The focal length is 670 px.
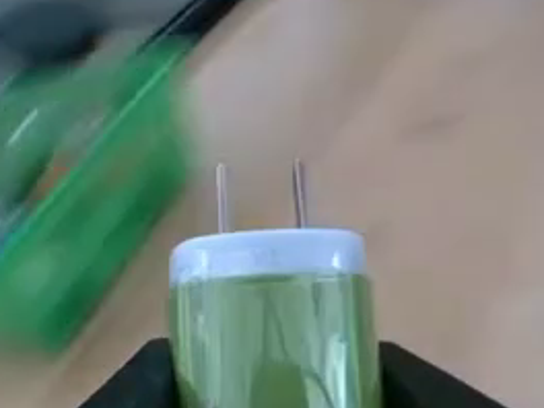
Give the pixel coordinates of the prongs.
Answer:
(299, 198)

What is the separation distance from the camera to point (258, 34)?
1.436ft

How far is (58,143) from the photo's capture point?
0.313m

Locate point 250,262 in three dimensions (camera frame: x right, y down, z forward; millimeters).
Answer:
(-3, 8, 89)

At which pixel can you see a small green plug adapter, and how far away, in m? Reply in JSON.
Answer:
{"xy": [277, 365], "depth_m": 0.084}

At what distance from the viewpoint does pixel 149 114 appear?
0.284m

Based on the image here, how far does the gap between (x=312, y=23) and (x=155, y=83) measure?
0.167 m

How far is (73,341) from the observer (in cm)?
25.5

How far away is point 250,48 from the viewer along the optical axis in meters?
0.424

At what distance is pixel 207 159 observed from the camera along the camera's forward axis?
33.3 cm

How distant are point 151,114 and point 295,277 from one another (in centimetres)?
20.9

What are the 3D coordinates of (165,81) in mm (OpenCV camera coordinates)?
(-47, -53, 291)

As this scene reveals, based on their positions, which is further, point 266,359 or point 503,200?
point 503,200

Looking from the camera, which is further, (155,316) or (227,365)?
(155,316)

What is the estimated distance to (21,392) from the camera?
240 millimetres

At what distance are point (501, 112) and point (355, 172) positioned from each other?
0.064 metres

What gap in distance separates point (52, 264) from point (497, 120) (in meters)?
0.187

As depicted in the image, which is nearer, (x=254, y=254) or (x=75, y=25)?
(x=254, y=254)

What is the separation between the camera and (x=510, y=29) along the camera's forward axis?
13.37 inches
